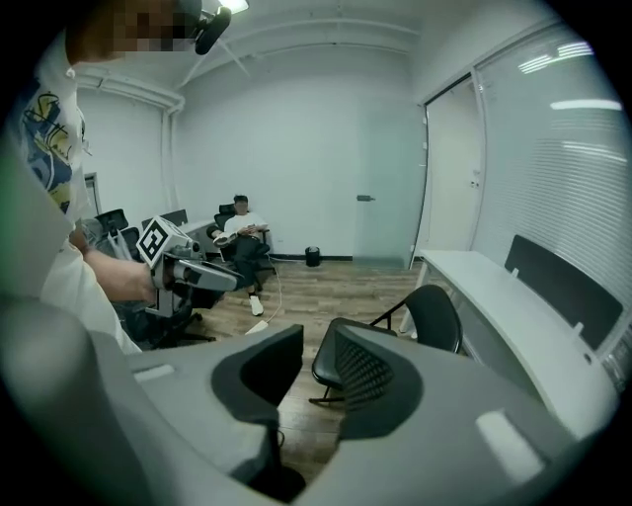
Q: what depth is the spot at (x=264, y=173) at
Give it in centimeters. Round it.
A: around 189 cm
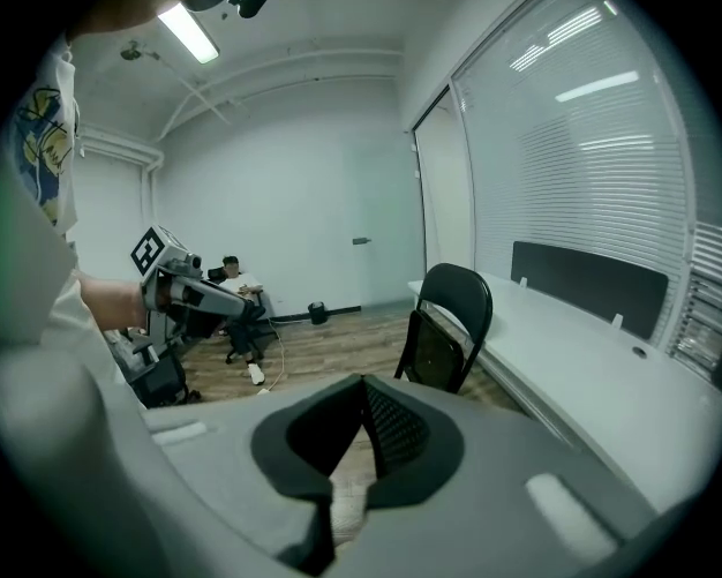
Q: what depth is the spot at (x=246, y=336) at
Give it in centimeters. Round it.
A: around 138 cm
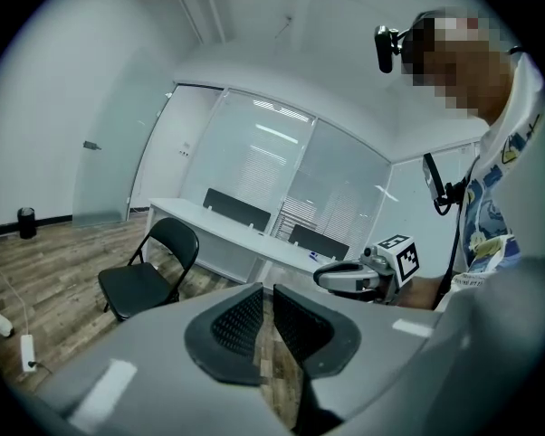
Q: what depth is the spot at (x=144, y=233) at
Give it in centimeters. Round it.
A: around 156 cm
